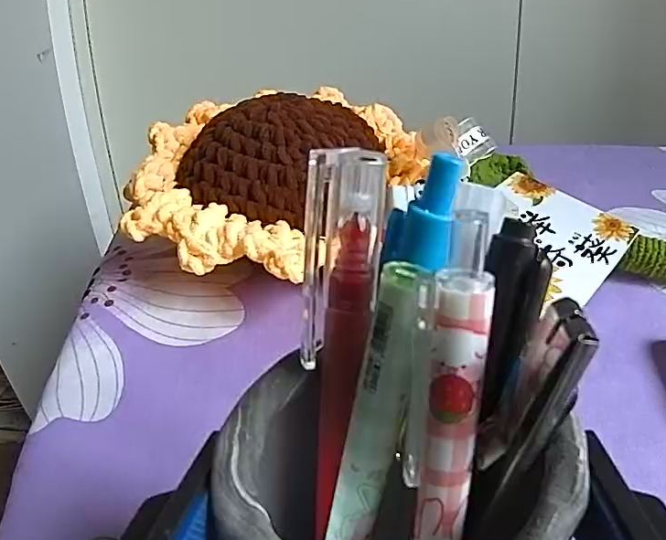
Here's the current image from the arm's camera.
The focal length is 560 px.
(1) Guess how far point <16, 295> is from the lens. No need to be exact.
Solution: roughly 69 cm
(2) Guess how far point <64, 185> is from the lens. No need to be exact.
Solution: roughly 62 cm
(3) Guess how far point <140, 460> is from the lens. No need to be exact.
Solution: roughly 22 cm
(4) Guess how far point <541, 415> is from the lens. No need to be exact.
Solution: roughly 9 cm
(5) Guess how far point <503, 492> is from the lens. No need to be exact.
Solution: roughly 10 cm
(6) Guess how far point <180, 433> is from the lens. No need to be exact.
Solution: roughly 23 cm
